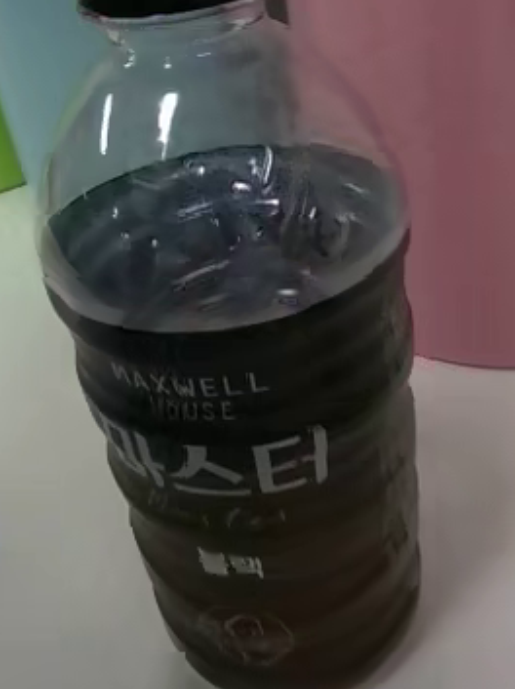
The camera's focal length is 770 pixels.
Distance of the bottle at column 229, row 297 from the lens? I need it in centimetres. 11.7 centimetres
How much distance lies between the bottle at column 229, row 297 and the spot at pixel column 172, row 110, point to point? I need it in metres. 0.030 metres
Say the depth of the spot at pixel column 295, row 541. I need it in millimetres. 150 millimetres
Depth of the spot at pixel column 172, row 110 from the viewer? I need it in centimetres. 11.5 centimetres
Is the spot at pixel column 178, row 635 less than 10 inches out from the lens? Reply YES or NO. YES
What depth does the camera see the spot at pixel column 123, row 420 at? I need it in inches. 5.4 inches
